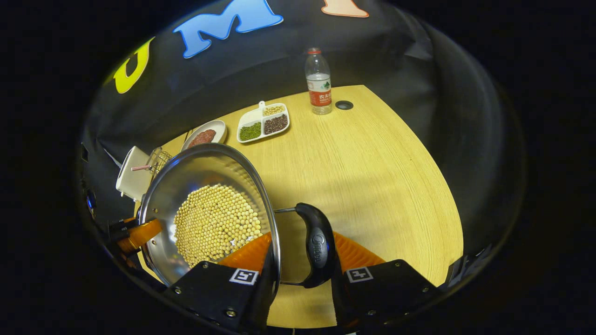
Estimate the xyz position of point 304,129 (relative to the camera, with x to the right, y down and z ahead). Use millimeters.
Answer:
(14, -123, 378)

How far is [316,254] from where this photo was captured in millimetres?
98

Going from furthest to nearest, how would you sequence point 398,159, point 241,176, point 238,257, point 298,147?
point 298,147, point 398,159, point 241,176, point 238,257

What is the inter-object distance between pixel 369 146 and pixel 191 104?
650 millimetres

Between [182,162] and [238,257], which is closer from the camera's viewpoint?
[238,257]

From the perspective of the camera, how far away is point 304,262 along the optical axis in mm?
203

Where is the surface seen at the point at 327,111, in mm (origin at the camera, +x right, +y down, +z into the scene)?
(80, -192, 392)

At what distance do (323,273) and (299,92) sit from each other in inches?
23.42

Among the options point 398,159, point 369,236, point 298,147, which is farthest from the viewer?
point 298,147

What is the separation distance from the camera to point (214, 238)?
6.53 inches

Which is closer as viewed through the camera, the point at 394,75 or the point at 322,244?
the point at 322,244

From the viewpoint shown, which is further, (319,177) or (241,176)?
(319,177)

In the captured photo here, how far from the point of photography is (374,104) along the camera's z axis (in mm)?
392

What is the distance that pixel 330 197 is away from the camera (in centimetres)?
26.3

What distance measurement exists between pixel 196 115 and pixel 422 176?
791 millimetres

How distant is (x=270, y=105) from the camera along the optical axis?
45.7 centimetres

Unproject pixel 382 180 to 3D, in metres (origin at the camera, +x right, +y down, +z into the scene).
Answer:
(0.162, 0.020, 0.258)

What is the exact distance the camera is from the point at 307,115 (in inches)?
16.25

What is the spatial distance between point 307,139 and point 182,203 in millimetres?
316

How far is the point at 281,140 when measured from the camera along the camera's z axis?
0.371 m

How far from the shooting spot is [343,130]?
0.350 meters

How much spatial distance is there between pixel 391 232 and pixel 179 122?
2.733 feet

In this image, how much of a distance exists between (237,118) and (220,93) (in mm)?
139
